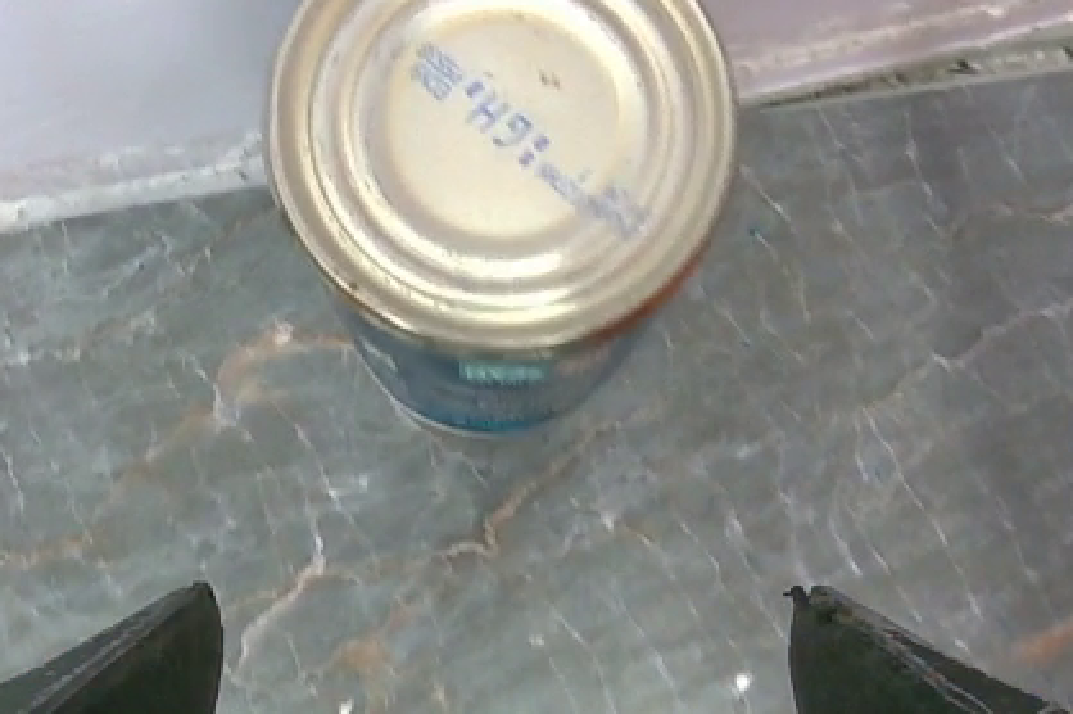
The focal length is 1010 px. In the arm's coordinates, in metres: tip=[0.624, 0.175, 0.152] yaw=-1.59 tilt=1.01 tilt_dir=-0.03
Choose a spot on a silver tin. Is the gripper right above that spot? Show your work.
Silver tin: at (501, 119)
Spot straight below the gripper: (490, 625)
Error right in the picture ≈ 0.000 m
Error up in the picture ≈ 0.088 m
Picture right, in the arm's axes = (cos(yaw), sin(yaw)) = (cos(-1.59), sin(-1.59)) = (-0.019, -1.000)
Picture up, in the arm's axes = (-sin(yaw), cos(yaw)) = (1.000, -0.019)
Move = error right * picture right + error up * picture up = 0.000 * (-0.019, -1.000) + 0.088 * (1.000, -0.019) = (0.088, -0.002) m
New position = tip + move = (0.624, 0.175) + (0.088, -0.002) = (0.712, 0.173) m
Distance to move = sqrt(0.088^2 + (-0.002)^2) = 0.088 m
Lined up (within 0.02 m)? 0.088 >= 0.02, so no
